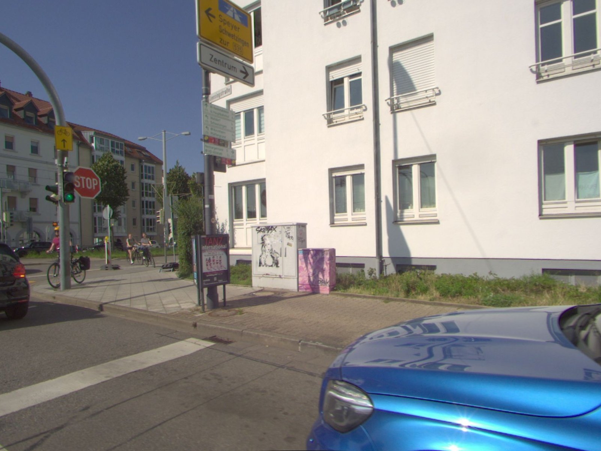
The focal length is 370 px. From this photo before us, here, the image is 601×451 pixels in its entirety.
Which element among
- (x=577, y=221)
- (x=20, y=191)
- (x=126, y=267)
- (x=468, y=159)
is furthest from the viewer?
(x=20, y=191)

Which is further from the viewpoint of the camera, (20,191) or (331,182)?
(20,191)

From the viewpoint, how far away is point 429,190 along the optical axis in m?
9.35

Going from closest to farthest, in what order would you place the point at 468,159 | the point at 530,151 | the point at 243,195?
the point at 530,151 < the point at 468,159 < the point at 243,195

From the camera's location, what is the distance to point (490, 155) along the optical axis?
825 cm

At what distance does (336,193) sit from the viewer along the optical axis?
10.7 metres

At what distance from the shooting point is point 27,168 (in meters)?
43.8

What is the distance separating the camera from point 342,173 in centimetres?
1050

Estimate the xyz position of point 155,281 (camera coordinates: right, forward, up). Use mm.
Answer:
(-4326, 10977, -1613)

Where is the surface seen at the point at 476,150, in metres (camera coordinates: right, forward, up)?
(4.00, 8.42, 1.65)

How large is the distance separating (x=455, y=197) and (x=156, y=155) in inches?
2477

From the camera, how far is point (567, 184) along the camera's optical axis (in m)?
7.61

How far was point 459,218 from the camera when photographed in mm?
8618

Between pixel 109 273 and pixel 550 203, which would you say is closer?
pixel 550 203

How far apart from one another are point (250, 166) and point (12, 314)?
25.1ft

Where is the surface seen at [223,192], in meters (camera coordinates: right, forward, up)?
(-2.75, 13.14, 1.12)

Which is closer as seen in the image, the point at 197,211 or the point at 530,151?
the point at 530,151

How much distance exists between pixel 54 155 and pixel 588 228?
54.7 m

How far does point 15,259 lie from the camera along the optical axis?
640 cm

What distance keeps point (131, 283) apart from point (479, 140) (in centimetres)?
1006

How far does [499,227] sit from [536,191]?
0.99m

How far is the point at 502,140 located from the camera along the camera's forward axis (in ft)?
26.6

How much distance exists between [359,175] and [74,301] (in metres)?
7.75
